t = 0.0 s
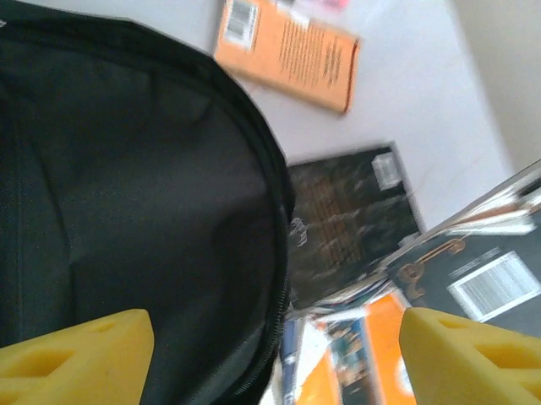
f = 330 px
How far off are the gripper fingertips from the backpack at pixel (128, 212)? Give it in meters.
My estimate: 0.156 m.

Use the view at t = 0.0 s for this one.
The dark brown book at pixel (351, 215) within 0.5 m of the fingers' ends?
Yes.

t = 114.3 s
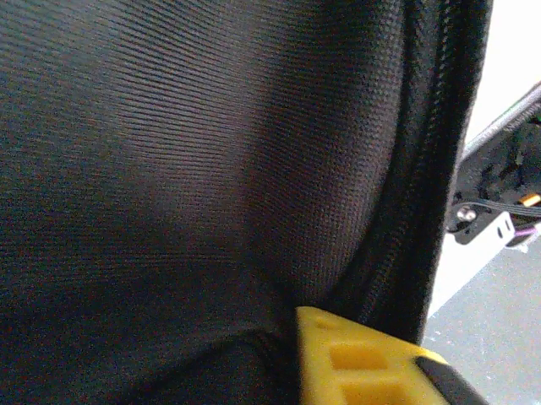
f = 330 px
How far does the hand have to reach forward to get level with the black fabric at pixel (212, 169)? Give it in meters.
0.032 m or so.

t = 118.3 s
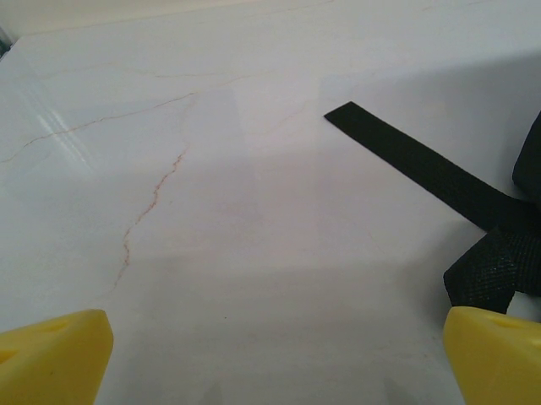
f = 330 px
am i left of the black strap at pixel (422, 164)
Yes.

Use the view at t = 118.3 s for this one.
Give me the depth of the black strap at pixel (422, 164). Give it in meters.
Maybe 0.195 m.

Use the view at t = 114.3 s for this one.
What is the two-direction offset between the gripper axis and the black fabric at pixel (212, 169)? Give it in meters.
Move 0.021 m left and 0.034 m up to align with the black fabric at pixel (212, 169).

